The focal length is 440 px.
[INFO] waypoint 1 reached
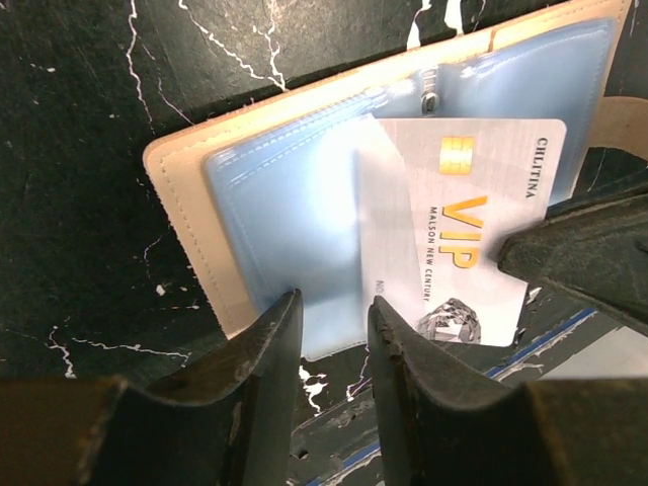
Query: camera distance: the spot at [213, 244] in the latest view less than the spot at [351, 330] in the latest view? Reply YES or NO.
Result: YES
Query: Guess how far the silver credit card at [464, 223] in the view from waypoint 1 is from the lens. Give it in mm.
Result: Its depth is about 128 millimetres.
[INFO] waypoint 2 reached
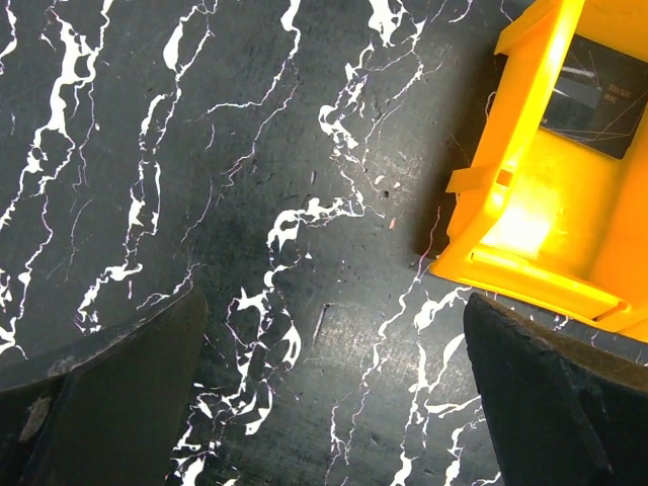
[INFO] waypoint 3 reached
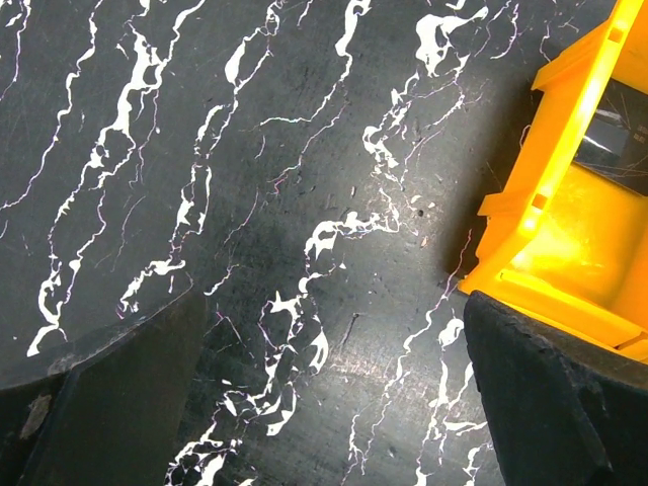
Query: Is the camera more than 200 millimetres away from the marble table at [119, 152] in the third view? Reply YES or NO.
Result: YES
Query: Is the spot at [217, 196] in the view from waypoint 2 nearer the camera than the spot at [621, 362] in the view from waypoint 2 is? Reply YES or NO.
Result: NO
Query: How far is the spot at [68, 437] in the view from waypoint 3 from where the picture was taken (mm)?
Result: The camera is 76 millimetres from the spot at [68, 437] in the view from waypoint 3.
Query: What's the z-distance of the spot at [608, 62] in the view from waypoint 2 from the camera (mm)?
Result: 266 millimetres.
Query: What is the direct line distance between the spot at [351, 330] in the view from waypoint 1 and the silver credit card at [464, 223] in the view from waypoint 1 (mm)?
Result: Just about 62 millimetres.
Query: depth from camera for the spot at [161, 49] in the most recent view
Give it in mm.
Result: The depth is 285 millimetres.
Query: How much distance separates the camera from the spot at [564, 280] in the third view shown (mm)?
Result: It's about 287 millimetres away.
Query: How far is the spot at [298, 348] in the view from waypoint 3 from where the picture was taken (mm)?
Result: The depth is 290 millimetres.
